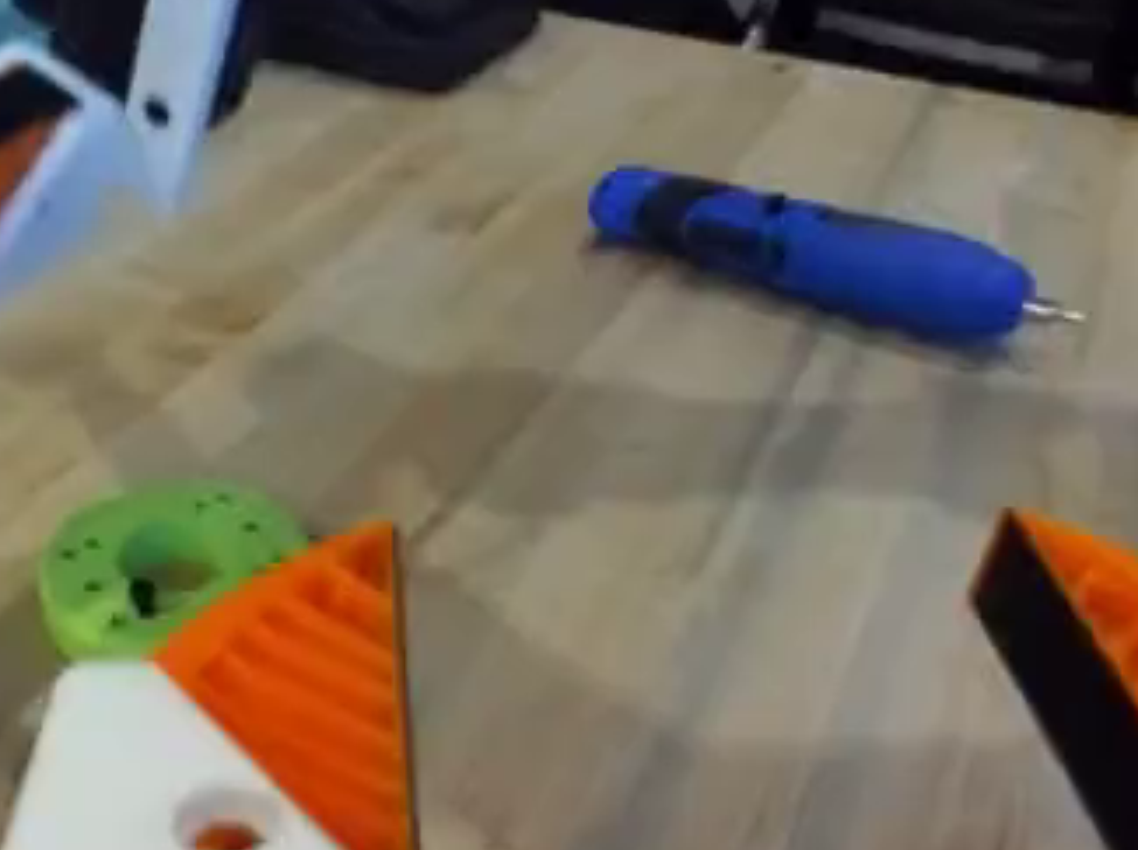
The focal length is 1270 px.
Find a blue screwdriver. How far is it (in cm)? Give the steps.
Pixel: (814, 250)
Opposite edges: (590, 209), (1065, 314)
Span in pixels = √((1065 − 590)² + (314 − 209)²) = 486 px
True span ≈ 22.2 cm
Distance = focal length × true span ÷ span in pixels = 1270 × 22.2 ÷ 486 = 58.0 cm
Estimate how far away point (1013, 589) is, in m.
0.158
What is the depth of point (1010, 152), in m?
0.758
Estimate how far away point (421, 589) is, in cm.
43.5
